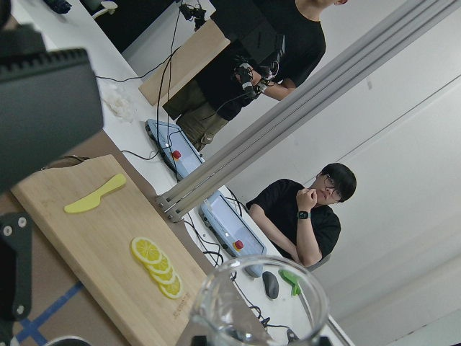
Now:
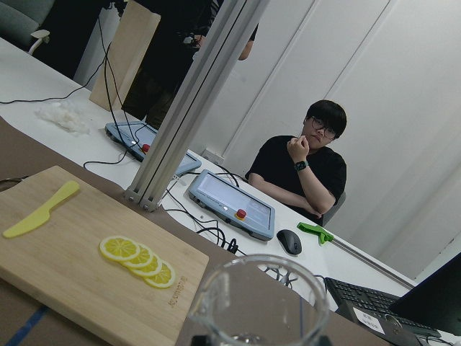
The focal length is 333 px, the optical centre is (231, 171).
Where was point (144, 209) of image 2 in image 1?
[169, 218]
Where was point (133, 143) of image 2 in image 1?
[166, 145]
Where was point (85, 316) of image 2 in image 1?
[110, 304]
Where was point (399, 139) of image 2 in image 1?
[394, 221]
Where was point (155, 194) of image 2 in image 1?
[183, 209]
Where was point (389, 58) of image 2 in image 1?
[411, 145]
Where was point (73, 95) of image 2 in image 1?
[127, 82]
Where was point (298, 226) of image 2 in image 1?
[279, 272]
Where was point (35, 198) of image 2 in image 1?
[91, 182]
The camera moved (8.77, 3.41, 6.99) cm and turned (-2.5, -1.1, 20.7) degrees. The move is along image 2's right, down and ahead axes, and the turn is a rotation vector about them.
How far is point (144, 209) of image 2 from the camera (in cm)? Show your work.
In image 1: (169, 218)
Lens distortion: small
With the camera's turn undone = (169, 218) rotated by (2.5, 1.1, -20.7) degrees = (194, 221)
Disparity in x = 194 - 144 = 50 px
Pixels from centre = 194 - 231 = -37 px
Depth = (focal length · move right - pixels from centre · move ahead) / disparity = (333 · 8.77 - (-37) · 6.99) / 50 = (2920.41 - (-258.63)) / 50 = 3179.04 / 50 = 63.6 cm
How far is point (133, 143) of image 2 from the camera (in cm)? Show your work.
In image 1: (166, 145)
Lens distortion: small
With the camera's turn undone = (166, 145) rotated by (2.5, 1.1, -20.7) degrees = (165, 154)
Disparity in x = 165 - 133 = 32 px
Pixels from centre = 165 - 231 = -66 px
Depth = (focal length · move right - pixels from centre · move ahead) / disparity = (333 · 8.77 - (-66) · 6.99) / 32 = (2920.41 - (-461.34)) / 32 = 3381.75 / 32 = 105.7 cm
